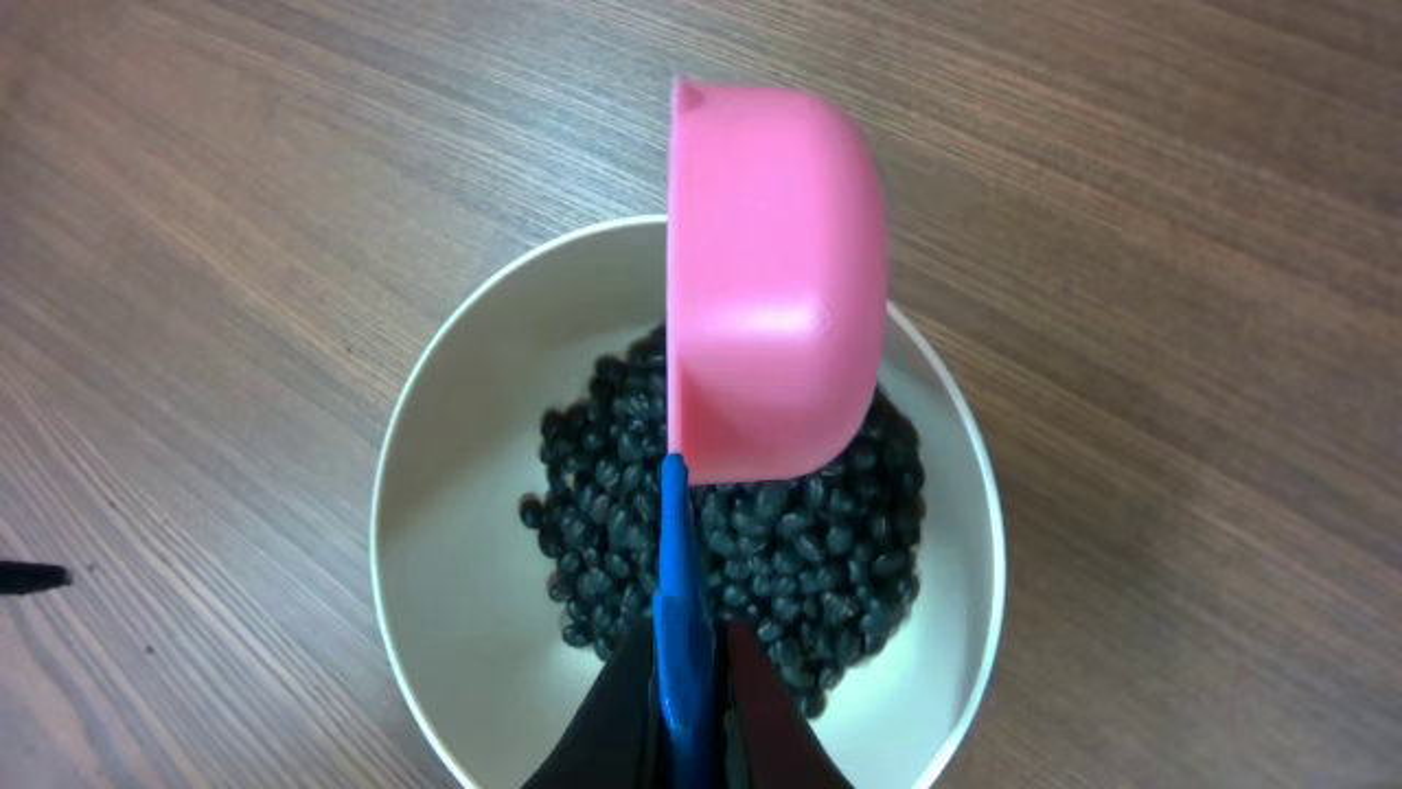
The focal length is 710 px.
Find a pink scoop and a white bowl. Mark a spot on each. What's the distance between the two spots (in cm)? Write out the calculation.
Pink scoop: pixel (776, 207), depth: about 11.9 cm
White bowl: pixel (493, 678), depth: about 21.7 cm
Offset in the image plane: about 14.0 cm
Depth offset = 21.7 - 11.9 = 9.8 cm
Distance = sqrt(offset in the image plane^2 + depth offset^2) = sqrt(14.0^2 + 9.8^2) = 17.1 cm
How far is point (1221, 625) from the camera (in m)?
0.224
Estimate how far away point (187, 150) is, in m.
0.385
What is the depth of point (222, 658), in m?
0.355
